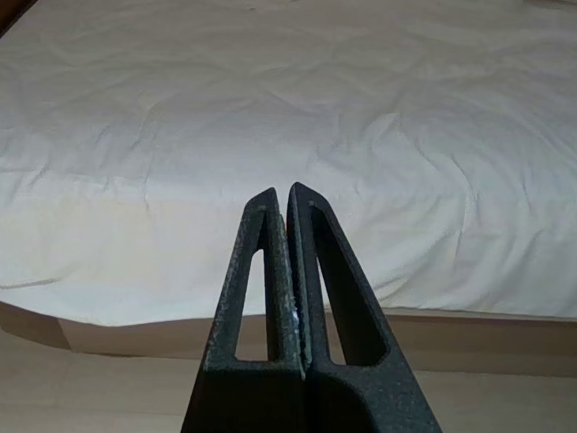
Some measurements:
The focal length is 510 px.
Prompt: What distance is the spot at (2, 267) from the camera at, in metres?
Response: Around 0.785 metres

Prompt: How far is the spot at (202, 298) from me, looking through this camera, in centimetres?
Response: Around 81.0 centimetres

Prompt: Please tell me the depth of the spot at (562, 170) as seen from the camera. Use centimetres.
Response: Around 74.6 centimetres

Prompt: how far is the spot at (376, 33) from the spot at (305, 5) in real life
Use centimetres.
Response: Around 19.3 centimetres

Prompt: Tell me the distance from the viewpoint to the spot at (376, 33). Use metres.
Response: Around 1.030 metres

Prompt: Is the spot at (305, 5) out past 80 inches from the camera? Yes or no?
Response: No

